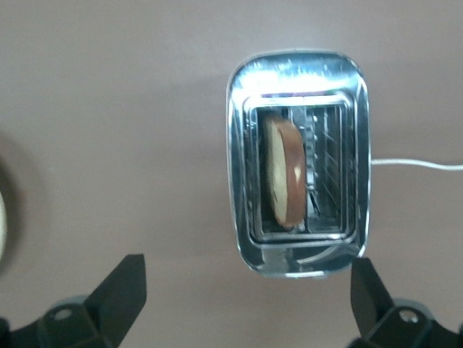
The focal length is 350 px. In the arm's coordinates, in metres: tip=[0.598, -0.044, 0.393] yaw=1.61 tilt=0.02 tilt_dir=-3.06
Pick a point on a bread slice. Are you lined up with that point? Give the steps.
Bread slice: at (286, 171)
Spot straight below the gripper: (263, 171)
Gap right in the picture ≈ 0.022 m
Gap up in the picture ≈ 0.011 m
Picture right, in the arm's axes = (cos(yaw), sin(yaw)) = (cos(1.61), sin(1.61)) = (-0.039, 0.999)
Picture up, in the arm's axes = (-sin(yaw), cos(yaw)) = (-0.999, -0.039)
Move = gap right × picture right + gap up × picture up = 0.022 × (-0.039, 0.999) + 0.011 × (-0.999, -0.039) = (-0.012, 0.022) m
Target = tip + move = (0.598, -0.044) + (-0.012, 0.022) = (0.586, -0.022) m
Distance to move = √((-0.012)² + 0.022²) = 0.025 m
Lined up (within 0.02 m)? 0.025 ≥ 0.02, so no
